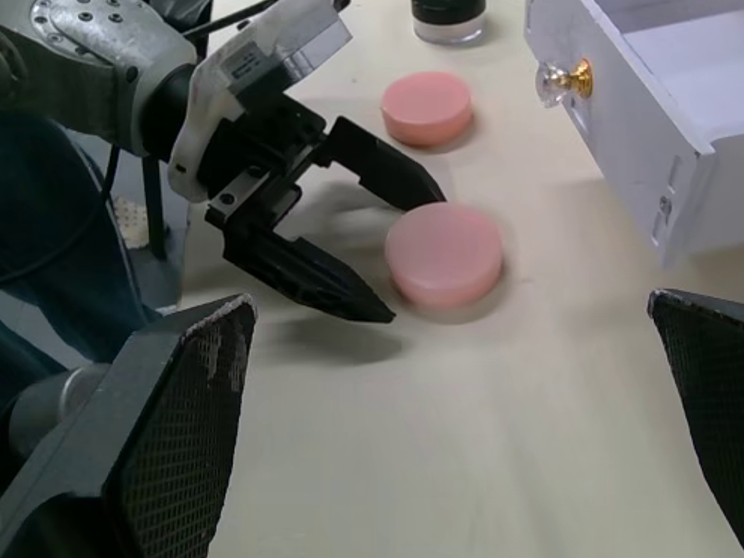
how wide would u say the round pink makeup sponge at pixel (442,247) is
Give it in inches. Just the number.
2.1

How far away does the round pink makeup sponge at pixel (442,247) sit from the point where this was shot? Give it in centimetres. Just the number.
27.2

